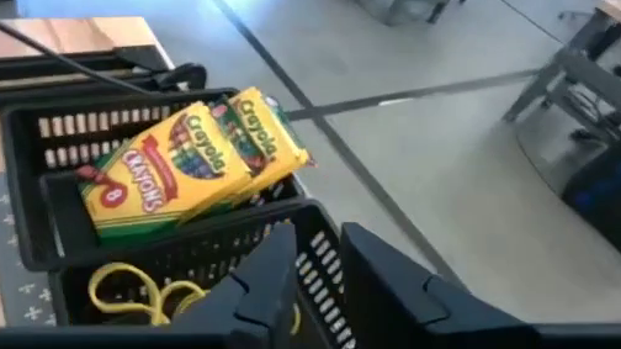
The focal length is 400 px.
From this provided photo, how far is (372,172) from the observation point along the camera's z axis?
185.3cm

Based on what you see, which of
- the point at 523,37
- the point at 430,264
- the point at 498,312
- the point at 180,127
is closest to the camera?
the point at 498,312

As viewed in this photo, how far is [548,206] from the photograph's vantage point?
7.092 ft

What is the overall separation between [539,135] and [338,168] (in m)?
1.48

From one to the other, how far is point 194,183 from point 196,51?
76.03 inches

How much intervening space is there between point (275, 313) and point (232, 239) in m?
0.18

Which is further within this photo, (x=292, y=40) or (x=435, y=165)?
(x=292, y=40)

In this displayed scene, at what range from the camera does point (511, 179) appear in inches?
86.86

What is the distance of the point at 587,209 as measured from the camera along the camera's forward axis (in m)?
2.19

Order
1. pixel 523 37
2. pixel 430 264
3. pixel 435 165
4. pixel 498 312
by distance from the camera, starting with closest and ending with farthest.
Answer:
pixel 498 312
pixel 430 264
pixel 435 165
pixel 523 37

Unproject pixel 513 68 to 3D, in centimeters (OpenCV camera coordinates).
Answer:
(155.4, -81.3, 318.2)

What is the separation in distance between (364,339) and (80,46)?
1.956 ft

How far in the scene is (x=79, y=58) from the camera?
0.51 m

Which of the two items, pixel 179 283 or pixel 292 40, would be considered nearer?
pixel 179 283

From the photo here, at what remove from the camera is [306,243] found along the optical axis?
262 millimetres

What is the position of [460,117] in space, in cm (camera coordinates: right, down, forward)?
(88.4, -33.5, 244.2)

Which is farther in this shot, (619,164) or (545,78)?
(545,78)

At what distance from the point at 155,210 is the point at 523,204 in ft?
7.24

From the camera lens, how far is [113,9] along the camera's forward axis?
1978mm

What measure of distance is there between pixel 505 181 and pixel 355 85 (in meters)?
0.95

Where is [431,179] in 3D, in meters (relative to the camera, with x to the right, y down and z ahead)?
(0.580, 0.024, 1.972)

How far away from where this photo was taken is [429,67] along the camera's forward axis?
2730 millimetres

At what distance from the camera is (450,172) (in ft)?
6.76
